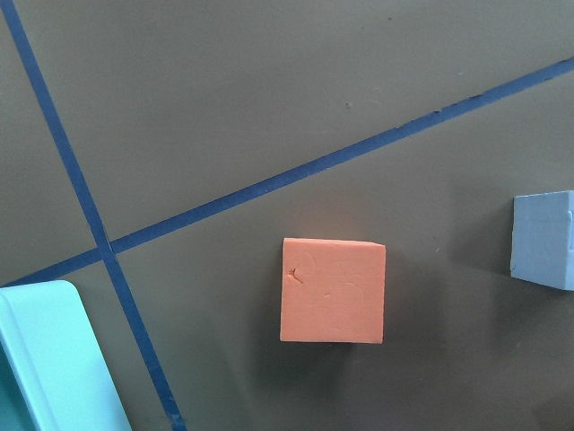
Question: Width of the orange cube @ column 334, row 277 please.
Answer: 6.1 cm, roughly.

